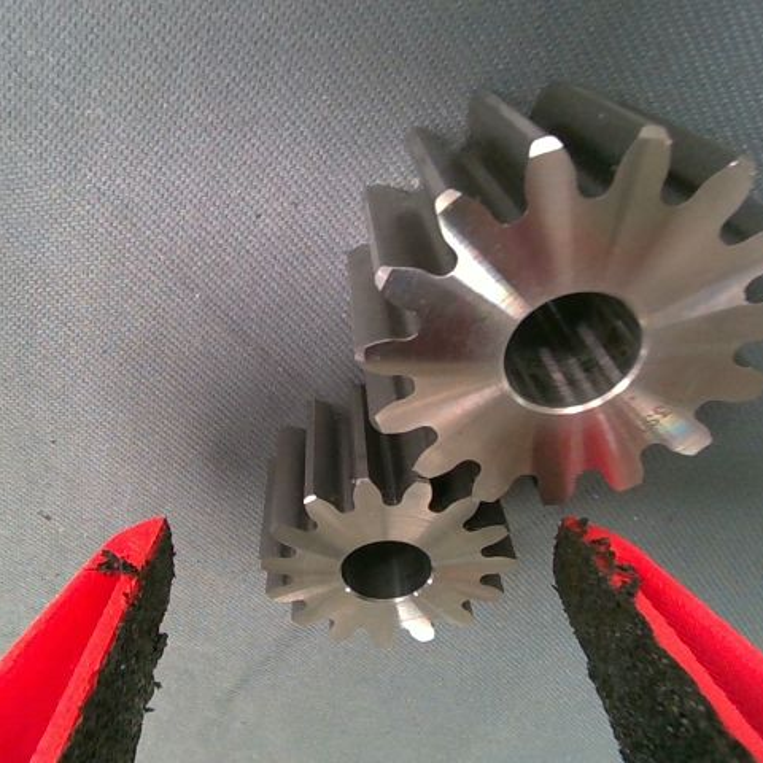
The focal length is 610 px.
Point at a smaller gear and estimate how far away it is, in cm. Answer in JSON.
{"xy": [387, 560], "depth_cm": 10.3}
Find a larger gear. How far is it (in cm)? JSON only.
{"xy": [576, 358], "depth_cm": 7.4}
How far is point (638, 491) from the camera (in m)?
0.120
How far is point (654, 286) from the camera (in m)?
0.062
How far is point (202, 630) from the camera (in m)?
0.149
